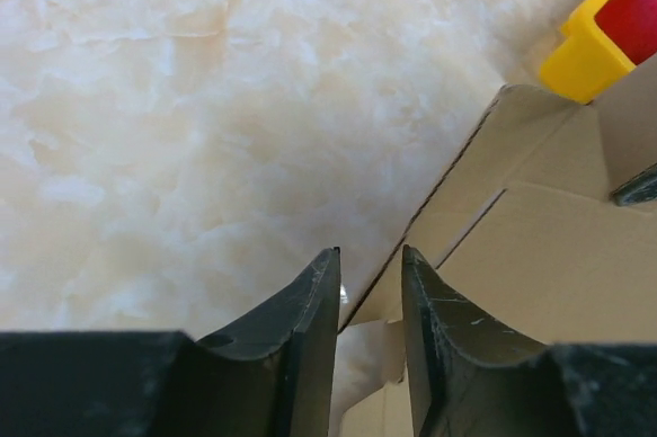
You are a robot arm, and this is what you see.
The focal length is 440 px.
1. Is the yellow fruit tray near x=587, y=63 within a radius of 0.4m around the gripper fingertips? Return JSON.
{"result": true}
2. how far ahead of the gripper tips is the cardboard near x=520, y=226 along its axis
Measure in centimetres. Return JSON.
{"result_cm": 2.8}
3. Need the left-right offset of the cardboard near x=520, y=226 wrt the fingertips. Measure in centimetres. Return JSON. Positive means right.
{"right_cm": 6.2}
